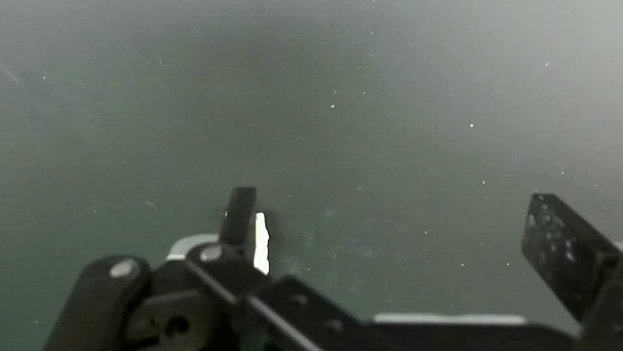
* **distance from camera to the surface at (312, 55) (inches):** 15.9
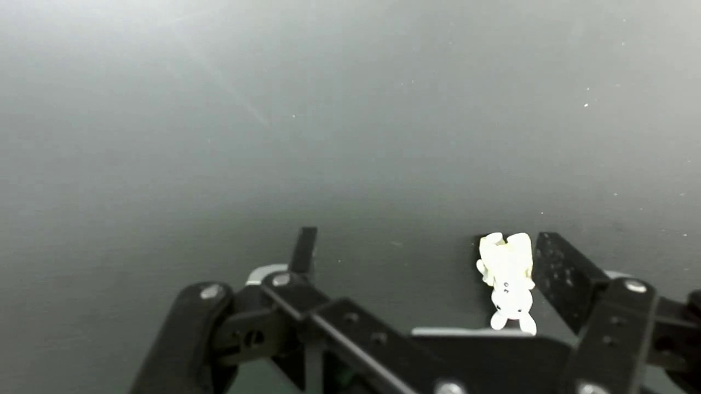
* **distance from camera to the surface at (123, 73) (inches):** 12.1
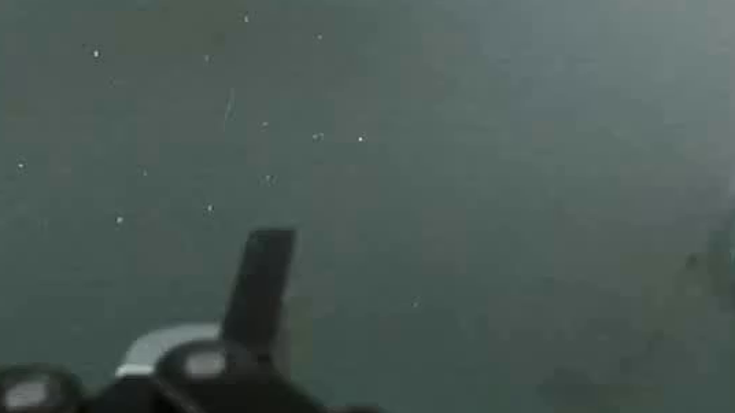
* **distance from camera to the surface at (638, 218) (inches):** 23.0
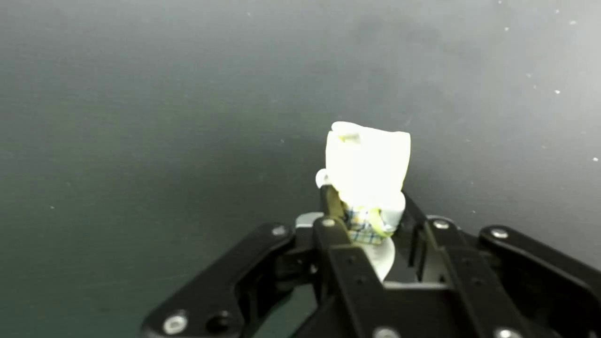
* **distance from camera to the surface at (213, 144) (inches):** 9.0
